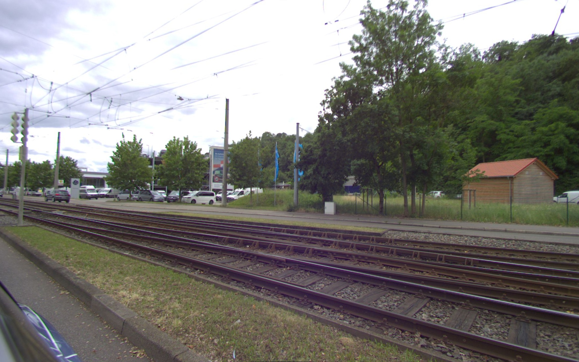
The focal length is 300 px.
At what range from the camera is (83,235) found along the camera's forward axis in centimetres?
1032

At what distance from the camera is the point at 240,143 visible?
32.1m

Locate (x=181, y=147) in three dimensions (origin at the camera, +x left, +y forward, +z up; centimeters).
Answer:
(1284, 3721, 384)

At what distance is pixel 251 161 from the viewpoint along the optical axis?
29.8 metres

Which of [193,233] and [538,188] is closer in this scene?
[193,233]

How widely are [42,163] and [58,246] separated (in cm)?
7625

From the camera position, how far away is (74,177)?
5799 centimetres

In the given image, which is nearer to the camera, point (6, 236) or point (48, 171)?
point (6, 236)

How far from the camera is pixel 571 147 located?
40.3 m

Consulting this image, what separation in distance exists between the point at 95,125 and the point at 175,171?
58.8ft

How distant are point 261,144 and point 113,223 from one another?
19.9 meters

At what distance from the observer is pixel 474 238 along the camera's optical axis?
10.2m

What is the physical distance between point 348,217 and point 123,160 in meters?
34.9

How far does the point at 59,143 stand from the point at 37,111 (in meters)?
41.9

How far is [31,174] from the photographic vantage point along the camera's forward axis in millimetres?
63153

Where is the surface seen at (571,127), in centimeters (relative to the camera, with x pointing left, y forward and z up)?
(-3848, 4040, 681)

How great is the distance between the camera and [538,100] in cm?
5083

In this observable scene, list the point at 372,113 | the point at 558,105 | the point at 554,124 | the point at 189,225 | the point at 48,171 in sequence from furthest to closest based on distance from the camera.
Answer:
the point at 48,171, the point at 558,105, the point at 554,124, the point at 372,113, the point at 189,225

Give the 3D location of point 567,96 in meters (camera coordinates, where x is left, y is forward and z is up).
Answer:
(-41.31, 43.90, 11.90)

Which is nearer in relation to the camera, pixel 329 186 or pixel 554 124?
pixel 329 186

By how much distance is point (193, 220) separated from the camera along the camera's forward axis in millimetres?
15386

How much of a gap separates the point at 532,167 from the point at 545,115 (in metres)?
27.1

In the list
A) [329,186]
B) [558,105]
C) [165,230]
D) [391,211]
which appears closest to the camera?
[165,230]
